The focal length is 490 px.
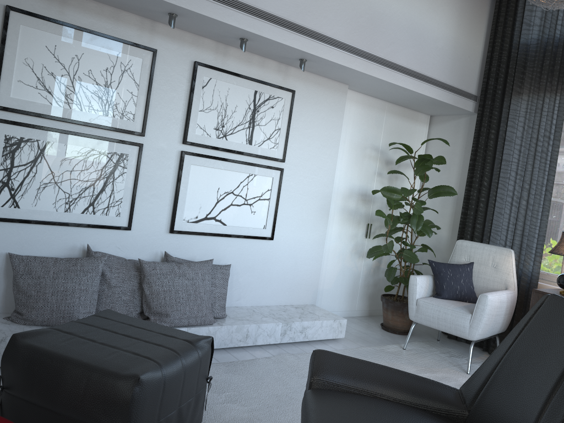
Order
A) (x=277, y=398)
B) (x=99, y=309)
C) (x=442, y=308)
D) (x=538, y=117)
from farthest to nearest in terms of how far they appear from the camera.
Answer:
(x=538, y=117) → (x=442, y=308) → (x=99, y=309) → (x=277, y=398)

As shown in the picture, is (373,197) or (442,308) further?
(373,197)

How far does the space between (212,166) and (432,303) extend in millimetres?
1783

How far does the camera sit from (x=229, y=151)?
3241 millimetres

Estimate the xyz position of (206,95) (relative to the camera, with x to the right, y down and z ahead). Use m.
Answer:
(-0.48, -0.61, 3.11)

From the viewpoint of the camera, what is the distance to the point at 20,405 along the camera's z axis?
65.1 inches

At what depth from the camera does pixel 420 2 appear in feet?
11.9

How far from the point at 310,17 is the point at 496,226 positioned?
7.07 feet

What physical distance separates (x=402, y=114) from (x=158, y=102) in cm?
231

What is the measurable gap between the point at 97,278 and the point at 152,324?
692mm

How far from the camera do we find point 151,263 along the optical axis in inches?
110

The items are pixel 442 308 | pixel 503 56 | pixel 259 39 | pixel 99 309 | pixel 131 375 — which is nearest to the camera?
pixel 131 375

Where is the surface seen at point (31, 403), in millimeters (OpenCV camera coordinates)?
(-843, 710, 1639)

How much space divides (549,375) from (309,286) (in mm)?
2526

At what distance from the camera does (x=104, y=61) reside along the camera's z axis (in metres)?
2.73

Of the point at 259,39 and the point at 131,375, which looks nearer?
the point at 131,375

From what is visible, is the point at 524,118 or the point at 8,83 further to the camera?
the point at 524,118

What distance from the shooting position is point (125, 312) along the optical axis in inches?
107

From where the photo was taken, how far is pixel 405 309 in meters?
3.85

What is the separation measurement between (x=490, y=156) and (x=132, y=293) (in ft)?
9.47

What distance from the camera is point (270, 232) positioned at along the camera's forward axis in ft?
11.5

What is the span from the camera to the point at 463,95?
14.2 feet

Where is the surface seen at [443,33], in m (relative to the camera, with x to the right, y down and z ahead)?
(1.26, -1.24, 3.81)
